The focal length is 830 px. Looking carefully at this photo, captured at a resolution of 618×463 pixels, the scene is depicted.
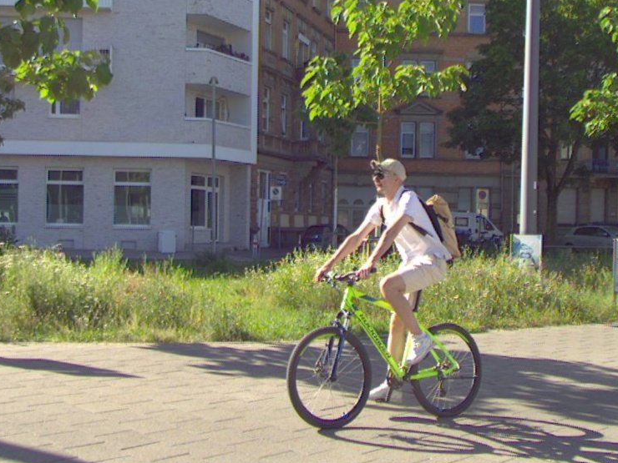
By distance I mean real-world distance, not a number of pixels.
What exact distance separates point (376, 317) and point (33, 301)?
17.3ft

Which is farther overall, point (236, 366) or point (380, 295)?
point (236, 366)

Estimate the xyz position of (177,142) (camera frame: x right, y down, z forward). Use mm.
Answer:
(-5461, -3545, 33632)

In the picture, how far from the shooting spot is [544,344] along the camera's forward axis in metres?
9.96

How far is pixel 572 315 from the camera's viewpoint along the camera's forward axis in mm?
12611

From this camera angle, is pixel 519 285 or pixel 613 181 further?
pixel 613 181

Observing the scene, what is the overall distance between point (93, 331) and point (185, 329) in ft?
3.51

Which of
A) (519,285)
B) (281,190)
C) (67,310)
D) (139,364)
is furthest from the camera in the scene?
(281,190)

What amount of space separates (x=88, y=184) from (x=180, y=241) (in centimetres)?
443

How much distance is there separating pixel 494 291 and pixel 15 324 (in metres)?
7.13

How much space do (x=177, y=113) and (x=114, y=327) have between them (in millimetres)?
25289

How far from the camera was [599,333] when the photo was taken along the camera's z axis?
1134cm

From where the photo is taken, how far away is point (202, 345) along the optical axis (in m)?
8.50

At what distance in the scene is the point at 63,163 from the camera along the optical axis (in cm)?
3358

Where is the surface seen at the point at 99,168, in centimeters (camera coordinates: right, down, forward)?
(-876, -251, 3381)

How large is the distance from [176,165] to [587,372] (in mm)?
27444

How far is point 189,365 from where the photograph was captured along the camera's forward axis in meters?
7.40

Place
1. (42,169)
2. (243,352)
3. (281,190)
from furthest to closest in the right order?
(281,190), (42,169), (243,352)

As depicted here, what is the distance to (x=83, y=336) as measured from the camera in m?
8.75

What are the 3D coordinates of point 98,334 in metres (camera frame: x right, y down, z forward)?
(-2.29, 1.07, 8.81)

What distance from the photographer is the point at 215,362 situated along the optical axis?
25.2ft

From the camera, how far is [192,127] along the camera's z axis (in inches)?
1330
